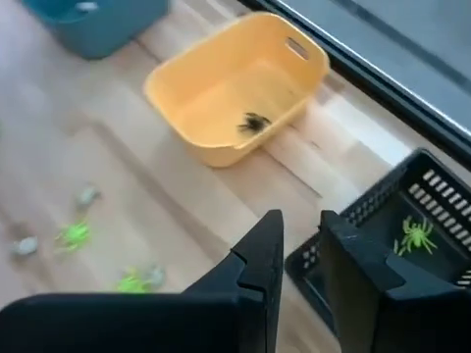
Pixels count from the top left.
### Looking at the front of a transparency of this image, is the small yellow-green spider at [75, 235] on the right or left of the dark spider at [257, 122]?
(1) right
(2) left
(2) left

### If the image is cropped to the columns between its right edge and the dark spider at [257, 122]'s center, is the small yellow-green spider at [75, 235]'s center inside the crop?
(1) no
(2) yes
(1) no

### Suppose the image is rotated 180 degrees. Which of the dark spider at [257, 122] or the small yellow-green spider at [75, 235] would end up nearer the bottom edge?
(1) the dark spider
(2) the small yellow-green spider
(1) the dark spider

